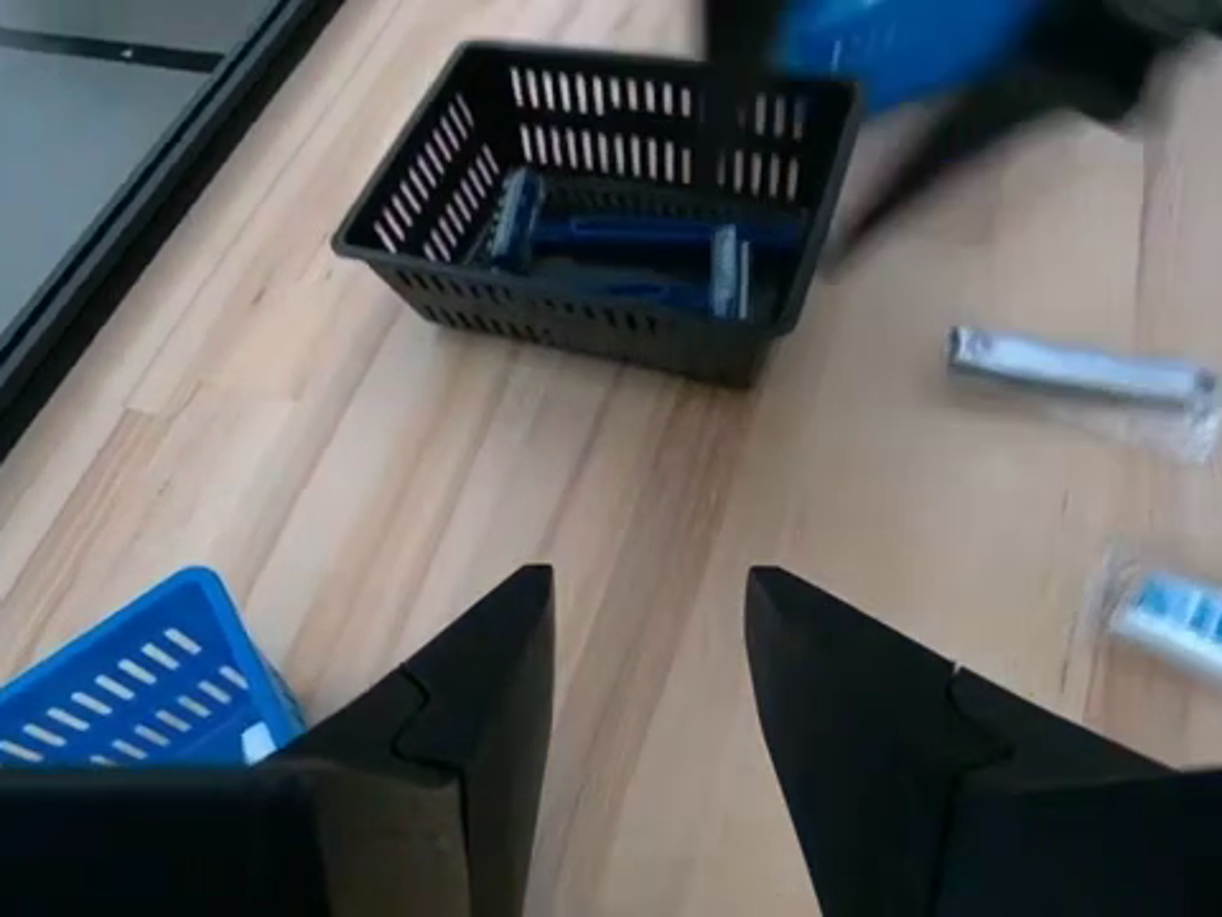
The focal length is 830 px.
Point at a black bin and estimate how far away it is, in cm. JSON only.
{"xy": [599, 207], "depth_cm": 33.1}
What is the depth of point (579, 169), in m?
0.338
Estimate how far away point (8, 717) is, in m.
0.211
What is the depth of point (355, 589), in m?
0.268
